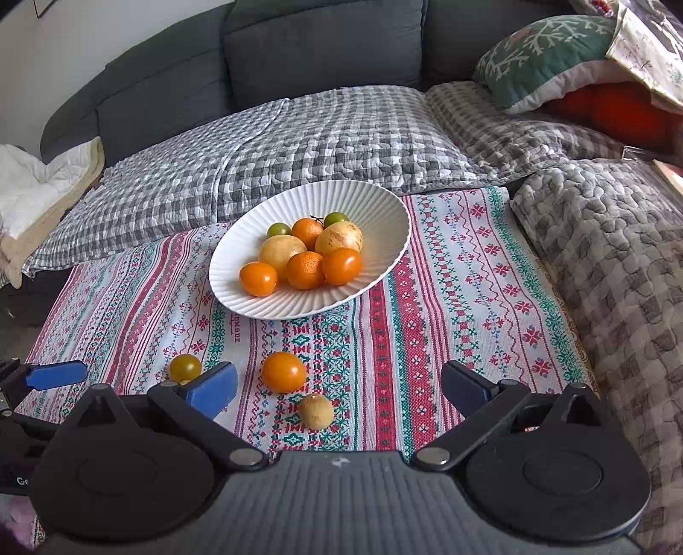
> I wonder if the white plate at [255, 308] is further away from the camera than the orange tomato at [283, 371]. Answer yes or no.
Yes
> Depth of the grey sofa at [298, 51] from the viewer? A rough figure will do. Reply in plain English.
67 cm or so.
> Tell me if the spot at pixel [435, 234] is farther away than the spot at pixel [180, 250]. Answer yes or no.
No
